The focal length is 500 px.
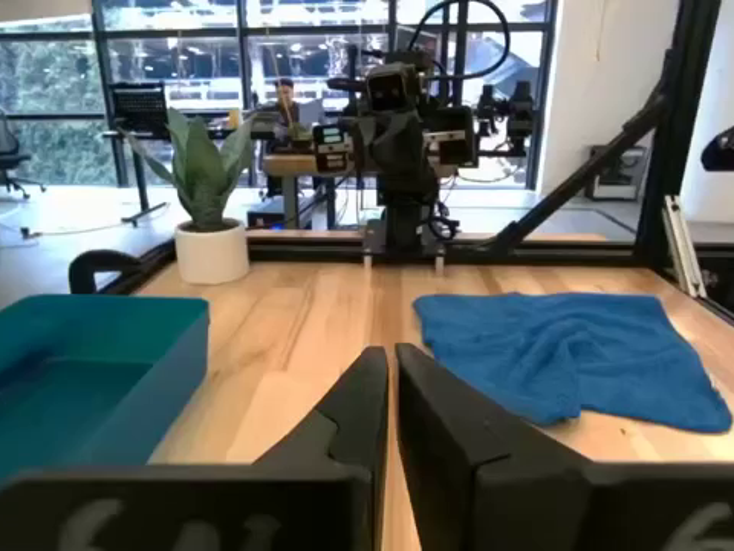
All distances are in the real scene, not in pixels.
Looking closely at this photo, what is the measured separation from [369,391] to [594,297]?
593 millimetres

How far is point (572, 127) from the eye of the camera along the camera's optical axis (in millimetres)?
3652

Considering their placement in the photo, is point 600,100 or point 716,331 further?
point 600,100

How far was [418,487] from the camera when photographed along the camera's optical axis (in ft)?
0.274

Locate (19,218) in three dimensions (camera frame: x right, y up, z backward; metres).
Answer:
(-2.428, 0.401, -3.305)

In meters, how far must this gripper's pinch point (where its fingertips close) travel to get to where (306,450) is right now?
0.050

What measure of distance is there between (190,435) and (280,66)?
3.468 m

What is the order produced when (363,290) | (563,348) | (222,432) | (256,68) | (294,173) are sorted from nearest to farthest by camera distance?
1. (222,432)
2. (563,348)
3. (363,290)
4. (294,173)
5. (256,68)

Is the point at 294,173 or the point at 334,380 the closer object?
the point at 334,380

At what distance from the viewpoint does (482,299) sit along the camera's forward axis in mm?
622

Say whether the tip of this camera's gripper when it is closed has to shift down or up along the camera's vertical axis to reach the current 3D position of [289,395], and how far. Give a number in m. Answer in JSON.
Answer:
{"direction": "down", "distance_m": 0.083}

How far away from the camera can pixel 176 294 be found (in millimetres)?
643

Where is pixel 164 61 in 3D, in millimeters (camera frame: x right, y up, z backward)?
(-1441, 1515, -3440)

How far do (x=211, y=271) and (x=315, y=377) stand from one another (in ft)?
0.970

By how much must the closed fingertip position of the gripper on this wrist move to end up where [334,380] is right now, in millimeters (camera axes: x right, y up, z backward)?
(-35, -75, -339)

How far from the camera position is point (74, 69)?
349.6cm

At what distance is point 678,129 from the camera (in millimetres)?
673

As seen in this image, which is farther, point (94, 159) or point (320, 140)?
point (94, 159)

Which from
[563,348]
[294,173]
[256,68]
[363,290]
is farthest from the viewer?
[256,68]

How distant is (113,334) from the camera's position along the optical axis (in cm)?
46.5

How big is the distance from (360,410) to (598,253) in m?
0.771

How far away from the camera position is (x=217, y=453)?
34.9 cm

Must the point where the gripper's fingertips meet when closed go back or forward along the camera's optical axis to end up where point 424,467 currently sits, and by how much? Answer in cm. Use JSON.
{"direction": "back", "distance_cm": 3.1}

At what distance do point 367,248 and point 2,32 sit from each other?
13.504 feet

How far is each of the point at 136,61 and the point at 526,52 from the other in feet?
9.100

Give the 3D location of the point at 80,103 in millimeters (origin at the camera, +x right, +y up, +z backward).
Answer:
(-2139, 1283, -3568)

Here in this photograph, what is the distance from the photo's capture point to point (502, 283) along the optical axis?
2.253 feet
